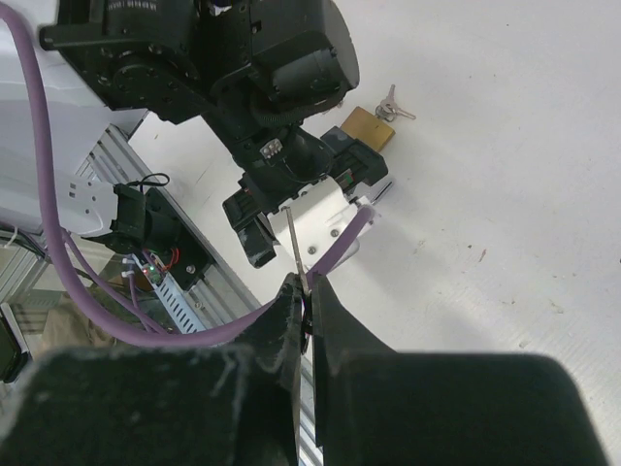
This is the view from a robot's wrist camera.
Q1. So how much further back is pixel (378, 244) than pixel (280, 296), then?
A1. 352 millimetres

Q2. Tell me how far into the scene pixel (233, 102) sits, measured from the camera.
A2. 258 millimetres

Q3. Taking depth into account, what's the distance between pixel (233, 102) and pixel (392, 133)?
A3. 270 millimetres

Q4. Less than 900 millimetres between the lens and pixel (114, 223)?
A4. Yes

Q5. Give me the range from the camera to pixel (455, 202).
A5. 437 millimetres

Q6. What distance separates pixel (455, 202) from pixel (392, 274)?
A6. 111 millimetres

